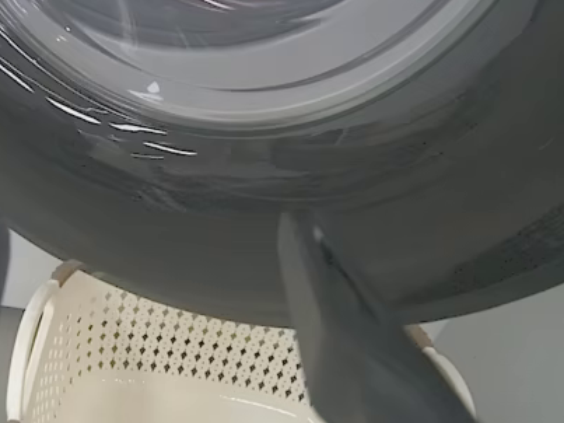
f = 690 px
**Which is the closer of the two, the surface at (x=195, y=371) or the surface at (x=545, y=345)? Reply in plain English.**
The surface at (x=195, y=371) is the nearer one.

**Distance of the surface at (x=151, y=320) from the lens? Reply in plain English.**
Around 59.3 cm.

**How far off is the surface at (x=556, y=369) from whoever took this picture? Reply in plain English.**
Its depth is about 80.5 cm.

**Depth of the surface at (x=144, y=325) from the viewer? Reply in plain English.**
Somewhere near 59.6 cm.

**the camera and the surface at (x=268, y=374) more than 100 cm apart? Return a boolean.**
False

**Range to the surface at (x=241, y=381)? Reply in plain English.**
Approximately 64.0 cm.

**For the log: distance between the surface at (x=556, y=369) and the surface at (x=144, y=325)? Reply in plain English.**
Straight line: 46.3 cm.

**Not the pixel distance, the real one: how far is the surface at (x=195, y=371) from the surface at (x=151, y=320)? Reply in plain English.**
I get 7.4 cm.

